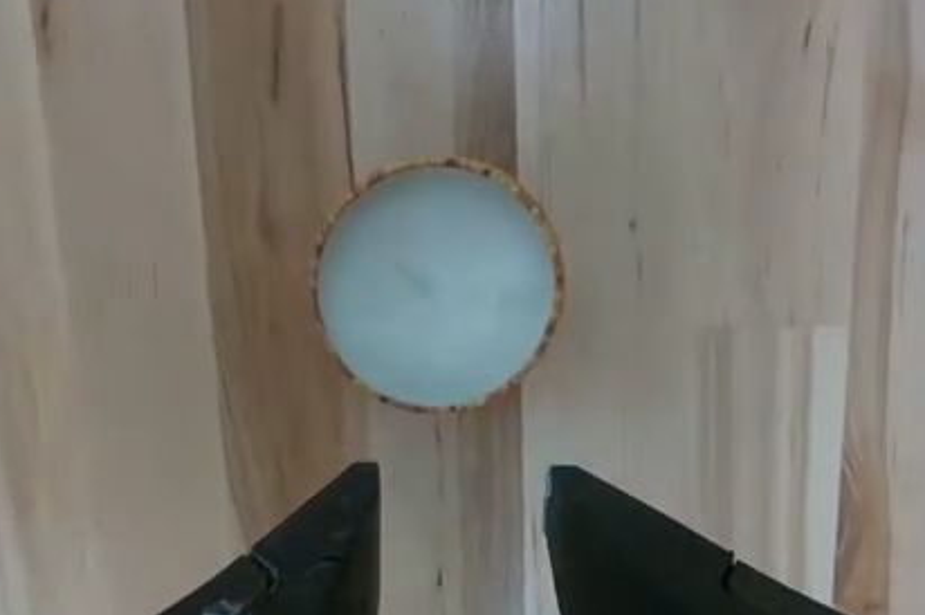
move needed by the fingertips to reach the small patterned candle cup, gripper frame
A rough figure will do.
In the tool frame, the small patterned candle cup is offset from the fingertips by 0 centimeters left, 2 centimeters up and 7 centimeters forward.
